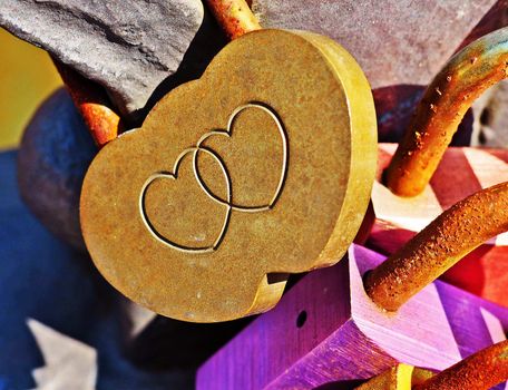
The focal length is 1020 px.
The distance between the camera and the heart-shaped padlock at (x=235, y=179) comes out to 163 mm.
The distance of the heart-shaped padlock at (x=235, y=179) from pixel (x=451, y=11) is about 58 mm.
Pixel (x=185, y=140) and pixel (x=205, y=161) are 5 mm apart.
The picture puts pixel (x=185, y=140) at a depth of 168 mm.
The camera is separated from pixel (x=404, y=3) by 185 mm.
